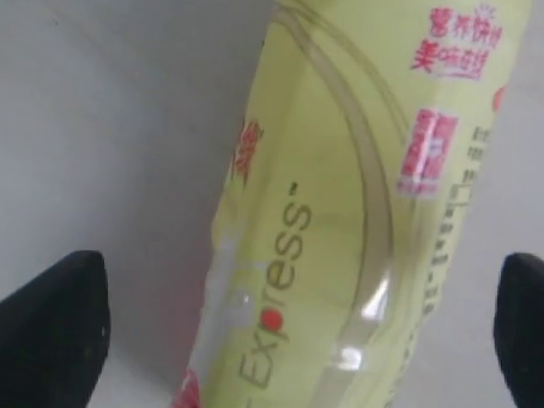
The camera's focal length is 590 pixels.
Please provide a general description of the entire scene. A yellow, elongated packaged item with red and dark printed text lies at an angle on a plain greyish surface. Dark, rounded gripper tips are visible at the left and right edges of the view. The image is somewhat blurry, and glossy highlights appear on the packaging.
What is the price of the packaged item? It cannot be determined from the photo.
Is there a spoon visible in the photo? No, there is no spoon visible in the photo.
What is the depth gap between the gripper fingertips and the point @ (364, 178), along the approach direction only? Something like 0.7 in.
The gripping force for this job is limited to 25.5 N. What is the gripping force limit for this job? 25.5 N
